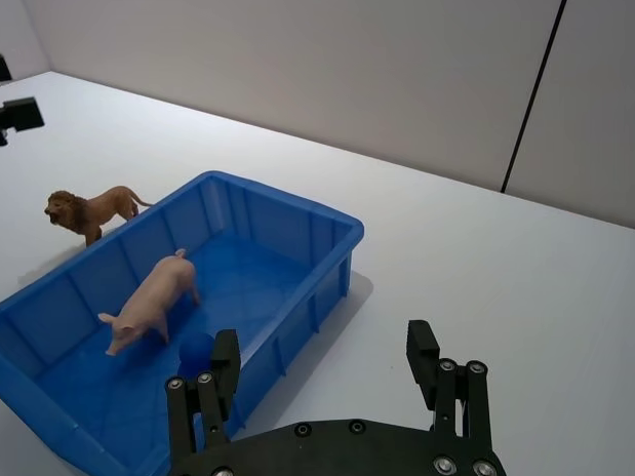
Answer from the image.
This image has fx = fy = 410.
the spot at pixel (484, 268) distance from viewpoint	39.1 cm.
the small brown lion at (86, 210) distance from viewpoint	39.3 cm.
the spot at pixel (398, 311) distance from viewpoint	35.3 cm.
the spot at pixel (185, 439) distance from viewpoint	12.5 cm.
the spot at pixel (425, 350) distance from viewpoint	15.7 cm.
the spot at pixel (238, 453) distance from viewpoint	10.6 cm.
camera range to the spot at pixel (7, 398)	22.1 cm.
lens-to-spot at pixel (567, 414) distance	27.9 cm.
